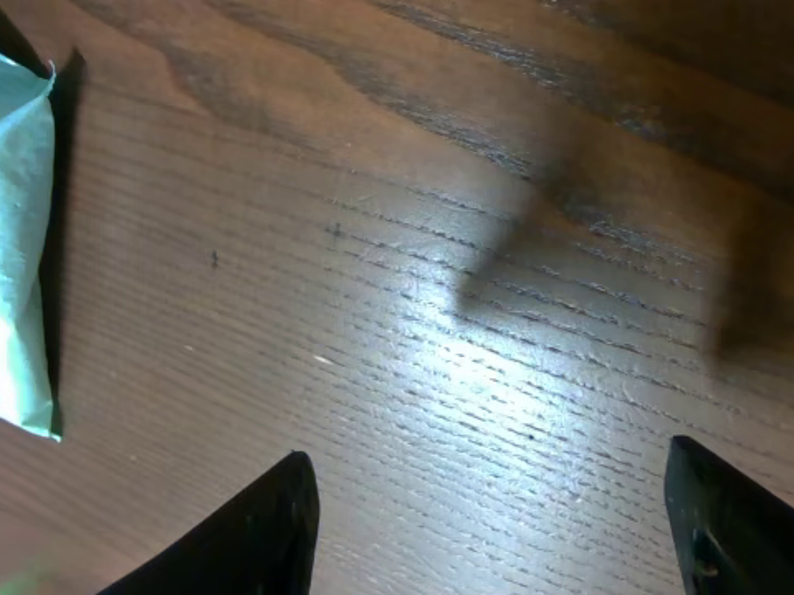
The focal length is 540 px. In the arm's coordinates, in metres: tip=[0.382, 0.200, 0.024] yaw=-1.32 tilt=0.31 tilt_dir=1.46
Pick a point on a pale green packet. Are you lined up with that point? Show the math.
Pale green packet: pixel (4, 114)
Going straight down, the gripper lands at: (520, 399)
Error right in the image ≈ -0.121 m
Error up in the image ≈ 0.063 m
Image right, in the arm's axes = (cos(yaw), sin(yaw)) = (cos(-1.32), sin(-1.32)) = (0.248, -0.969)
Image up, in the arm's axes = (-sin(yaw), cos(yaw)) = (0.969, 0.248)
Move = error right · image right + error up · image up = -0.121 · (0.248, -0.969) + 0.063 · (0.969, 0.248) = (0.031, 0.133) m
Goal = tip + move = (0.382, 0.200) + (0.031, 0.133) = (0.413, 0.333) m
Length of the move = √(0.031² + 0.133²) = 0.137 m
Lined up (within 0.02 m)? 0.137 ≥ 0.02, so no
